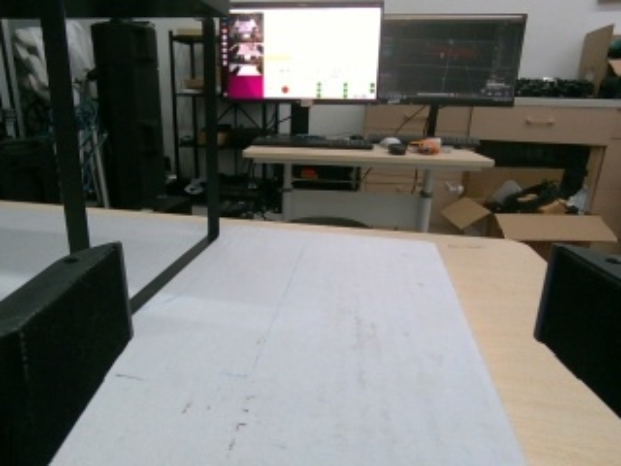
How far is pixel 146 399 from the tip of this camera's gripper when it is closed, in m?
0.135

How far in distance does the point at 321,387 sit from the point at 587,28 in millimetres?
3144

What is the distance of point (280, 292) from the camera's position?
310 mm

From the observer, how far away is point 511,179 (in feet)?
7.662

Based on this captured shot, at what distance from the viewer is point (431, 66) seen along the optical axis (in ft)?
5.180

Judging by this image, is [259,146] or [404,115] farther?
[404,115]

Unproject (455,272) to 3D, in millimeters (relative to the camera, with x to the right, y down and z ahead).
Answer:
(127, 35, 376)

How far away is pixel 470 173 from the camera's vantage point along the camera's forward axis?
7.450ft

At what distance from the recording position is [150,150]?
245.9 cm

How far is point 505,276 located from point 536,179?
2.250 m

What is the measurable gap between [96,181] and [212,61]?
2247mm

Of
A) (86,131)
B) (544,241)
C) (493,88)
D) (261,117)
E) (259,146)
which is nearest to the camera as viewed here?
(259,146)

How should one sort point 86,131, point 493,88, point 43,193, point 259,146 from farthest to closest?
point 86,131
point 43,193
point 493,88
point 259,146

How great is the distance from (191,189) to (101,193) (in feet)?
2.832

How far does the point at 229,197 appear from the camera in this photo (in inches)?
120.60

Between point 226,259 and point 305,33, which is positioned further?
point 305,33

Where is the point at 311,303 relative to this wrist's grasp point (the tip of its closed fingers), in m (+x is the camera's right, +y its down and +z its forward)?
(-0.004, 0.043, 0.182)

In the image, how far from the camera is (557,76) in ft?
8.694

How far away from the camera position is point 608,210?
2306 mm

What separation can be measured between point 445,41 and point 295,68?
0.553m

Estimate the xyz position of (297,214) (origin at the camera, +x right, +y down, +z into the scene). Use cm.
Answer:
(-5.5, -7.7, 177.4)

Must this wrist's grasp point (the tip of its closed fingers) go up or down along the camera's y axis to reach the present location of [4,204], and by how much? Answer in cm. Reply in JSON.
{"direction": "up", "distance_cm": 4.1}

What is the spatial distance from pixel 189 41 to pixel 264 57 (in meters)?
1.670

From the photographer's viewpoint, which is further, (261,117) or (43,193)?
(261,117)

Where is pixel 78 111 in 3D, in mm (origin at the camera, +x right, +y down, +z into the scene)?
(-1258, -658, 2221)

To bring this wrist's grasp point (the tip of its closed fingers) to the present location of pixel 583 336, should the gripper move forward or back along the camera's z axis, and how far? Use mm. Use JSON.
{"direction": "back", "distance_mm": 28}

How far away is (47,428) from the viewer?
61 mm
